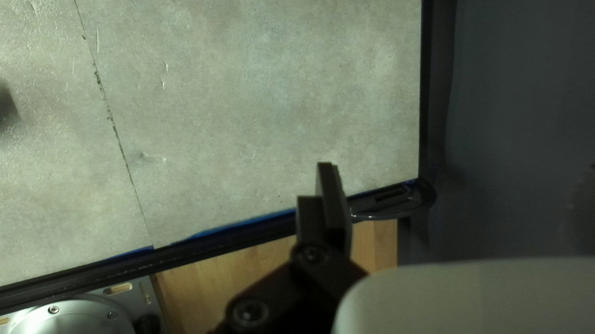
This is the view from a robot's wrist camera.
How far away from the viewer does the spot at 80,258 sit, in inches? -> 15.9 inches
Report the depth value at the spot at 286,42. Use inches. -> 15.1 inches
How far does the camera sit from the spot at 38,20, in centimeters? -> 31.5 centimeters
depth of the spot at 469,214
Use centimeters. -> 52.2 centimeters
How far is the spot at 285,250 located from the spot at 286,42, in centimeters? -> 23.5 centimeters
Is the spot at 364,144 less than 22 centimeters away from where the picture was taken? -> No
